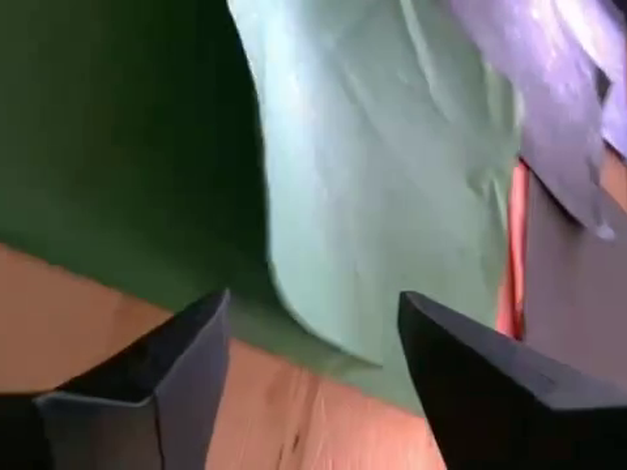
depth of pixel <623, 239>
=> 488 mm
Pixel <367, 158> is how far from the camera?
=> 228 mm
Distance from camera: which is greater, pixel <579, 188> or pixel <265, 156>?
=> Pixel <579, 188>
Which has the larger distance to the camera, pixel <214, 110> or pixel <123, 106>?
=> Pixel <214, 110>
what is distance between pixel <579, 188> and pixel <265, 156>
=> 357 mm
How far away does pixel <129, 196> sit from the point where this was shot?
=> 144 mm
